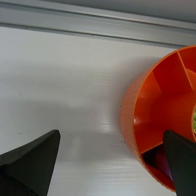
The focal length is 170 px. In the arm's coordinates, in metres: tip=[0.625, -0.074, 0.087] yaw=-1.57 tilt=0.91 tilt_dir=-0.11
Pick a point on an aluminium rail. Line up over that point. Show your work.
Aluminium rail: pixel (101, 22)
Going straight down, the gripper lands at: (101, 126)
Gap right in the picture ≈ 0.002 m
Gap up in the picture ≈ 0.159 m
Picture right, in the arm's axes = (cos(yaw), sin(yaw)) = (cos(-1.57), sin(-1.57)) = (0.001, -1.000)
Picture up, in the arm's axes = (-sin(yaw), cos(yaw)) = (1.000, 0.001)
Move = gap right · picture right + gap up · picture up = 0.002 · (0.001, -1.000) + 0.159 · (1.000, 0.001) = (0.159, -0.002) m
New position = tip + move = (0.625, -0.074) + (0.159, -0.002) = (0.784, -0.076) m
Length of the move = √(0.159² + (-0.002)²) = 0.159 m
Lined up to begin with (within 0.02 m)? 0.159 ≥ 0.02, so no
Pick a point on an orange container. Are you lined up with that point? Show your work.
Orange container: pixel (145, 110)
Going straight down, the gripper lands at: (101, 126)
Gap right in the picture ≈ 0.058 m
Gap up in the picture ≈ 0.021 m
Picture right, in the arm's axes = (cos(yaw), sin(yaw)) = (cos(-1.57), sin(-1.57)) = (0.001, -1.000)
Picture up, in the arm's axes = (-sin(yaw), cos(yaw)) = (1.000, 0.001)
Move = gap right · picture right + gap up · picture up = 0.058 · (0.001, -1.000) + 0.021 · (1.000, 0.001) = (0.021, -0.058) m
New position = tip + move = (0.625, -0.074) + (0.021, -0.058) = (0.646, -0.132) m
Length of the move = √(0.021² + (-0.058)²) = 0.062 m
Lined up (within 0.02 m)? 0.062 ≥ 0.02, so no
